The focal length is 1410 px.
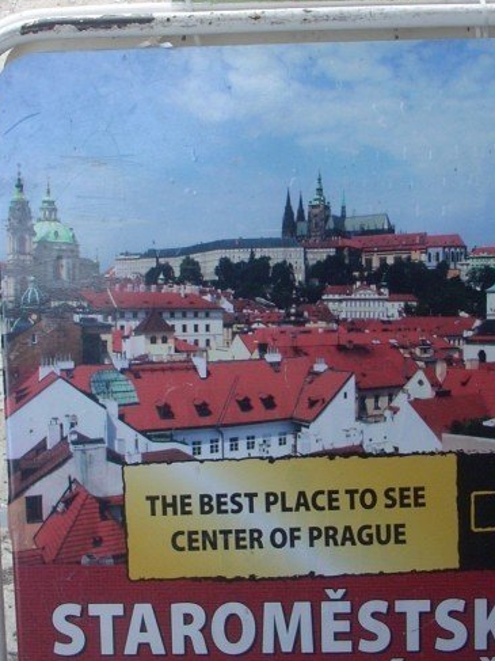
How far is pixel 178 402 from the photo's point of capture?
210 cm

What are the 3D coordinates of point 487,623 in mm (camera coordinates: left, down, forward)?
(-372, 454, 2176)

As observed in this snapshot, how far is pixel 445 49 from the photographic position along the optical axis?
2056 mm

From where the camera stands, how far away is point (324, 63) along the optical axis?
2.07 meters

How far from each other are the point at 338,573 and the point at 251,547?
14 cm

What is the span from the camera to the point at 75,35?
207cm

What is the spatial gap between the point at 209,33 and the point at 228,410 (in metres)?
0.56

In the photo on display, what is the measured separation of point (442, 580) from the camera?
7.11 ft

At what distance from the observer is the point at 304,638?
220cm

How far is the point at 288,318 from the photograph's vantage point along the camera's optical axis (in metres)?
2.09

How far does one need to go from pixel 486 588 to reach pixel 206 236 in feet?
2.27

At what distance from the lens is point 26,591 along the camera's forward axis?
2.19 meters

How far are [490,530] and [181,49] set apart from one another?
0.86m

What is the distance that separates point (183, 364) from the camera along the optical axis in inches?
82.3

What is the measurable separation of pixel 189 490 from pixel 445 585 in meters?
0.42

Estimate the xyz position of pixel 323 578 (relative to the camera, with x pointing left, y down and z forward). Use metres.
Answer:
(-0.12, 0.38, 2.18)

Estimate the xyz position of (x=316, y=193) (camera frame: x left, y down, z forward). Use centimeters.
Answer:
(-10, -20, 206)

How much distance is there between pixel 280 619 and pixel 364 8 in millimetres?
941
